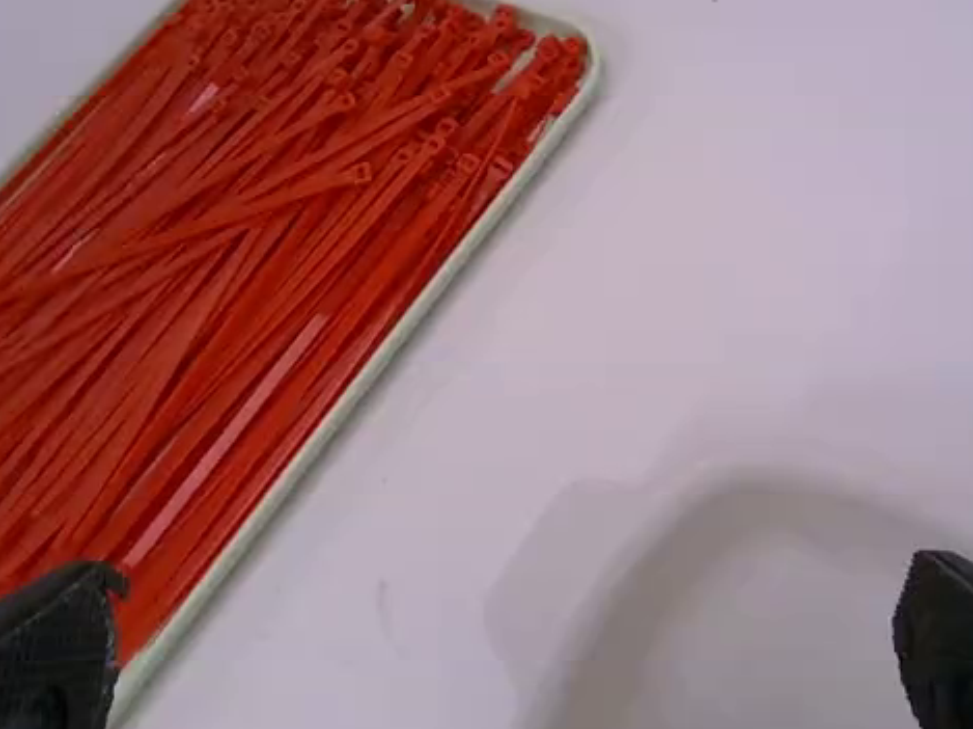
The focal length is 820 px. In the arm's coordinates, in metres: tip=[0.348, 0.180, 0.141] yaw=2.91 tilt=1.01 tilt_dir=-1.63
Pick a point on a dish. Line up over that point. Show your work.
Dish: pixel (772, 628)
Where the gripper would land: (668, 711)
Offset right in the picture ≈ 0.033 m
Offset up in the picture ≈ 0.021 m
Picture right, in the arm's axes = (cos(yaw), sin(yaw)) = (cos(2.91), sin(2.91)) = (-0.973, 0.230)
Picture up, in the arm's axes = (-sin(yaw), cos(yaw)) = (-0.230, -0.973)
Move = offset right * picture right + offset up * picture up = 0.033 * (-0.973, 0.230) + 0.021 * (-0.230, -0.973) = (-0.037, -0.013) m
New position = tip + move = (0.348, 0.180) + (-0.037, -0.013) = (0.311, 0.167) m
Distance to move = sqrt((-0.037)^2 + (-0.013)^2) = 0.039 m
Already lined up (within 0.02 m)? 0.039 >= 0.02, so no
